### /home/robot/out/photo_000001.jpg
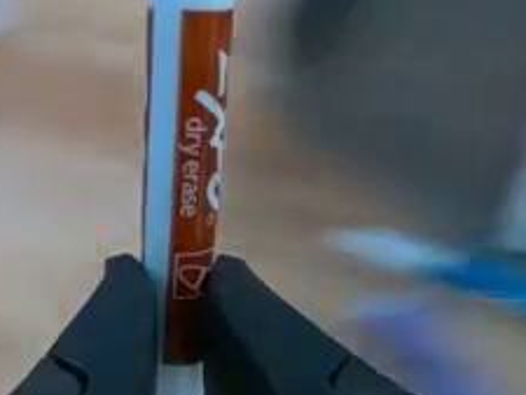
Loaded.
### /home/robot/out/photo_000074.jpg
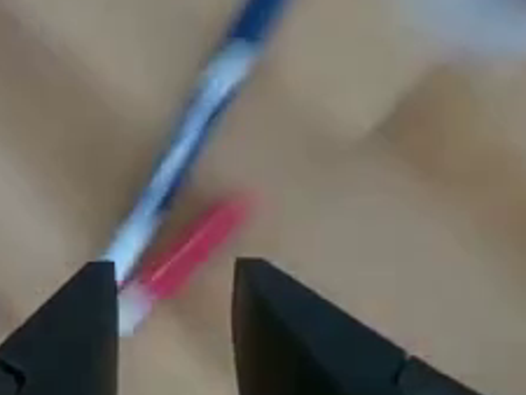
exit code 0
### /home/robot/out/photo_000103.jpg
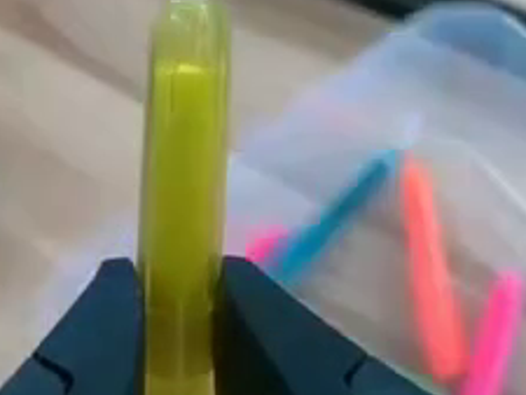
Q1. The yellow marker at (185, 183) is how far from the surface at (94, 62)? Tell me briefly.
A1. Straight line: 30.6 cm.

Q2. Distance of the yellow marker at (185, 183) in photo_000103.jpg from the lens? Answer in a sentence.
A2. The depth is 9.7 cm.

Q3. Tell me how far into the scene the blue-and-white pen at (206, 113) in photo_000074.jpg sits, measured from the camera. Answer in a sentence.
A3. I'd estimate 24.3 cm.

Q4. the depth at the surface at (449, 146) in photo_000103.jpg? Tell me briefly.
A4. Estimated at 34.9 cm.

